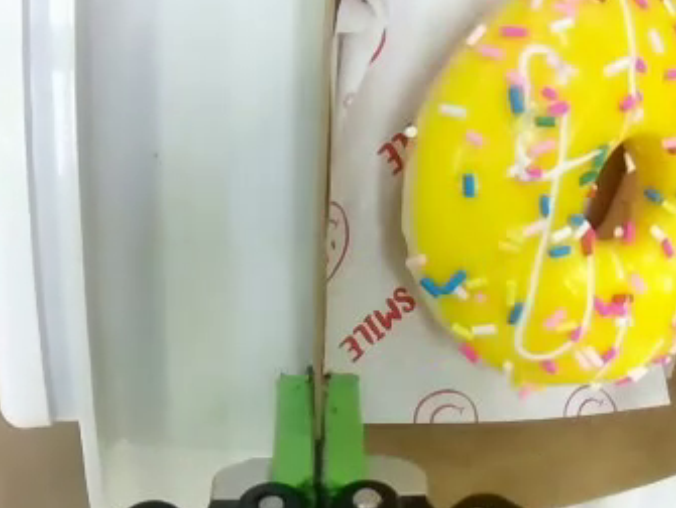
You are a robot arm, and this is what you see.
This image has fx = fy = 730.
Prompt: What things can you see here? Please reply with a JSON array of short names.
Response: ["donut", "printed paper", "white container", "cardboard box", "green gripper fingers"]

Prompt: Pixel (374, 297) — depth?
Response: Maybe 0.16 meters.

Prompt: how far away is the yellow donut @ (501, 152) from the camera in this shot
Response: Its depth is about 0.13 meters.

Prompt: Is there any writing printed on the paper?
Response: Yes, the paper has the word "SMILE" printed on it in red.

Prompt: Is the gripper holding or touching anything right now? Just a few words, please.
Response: The thin edge of a box

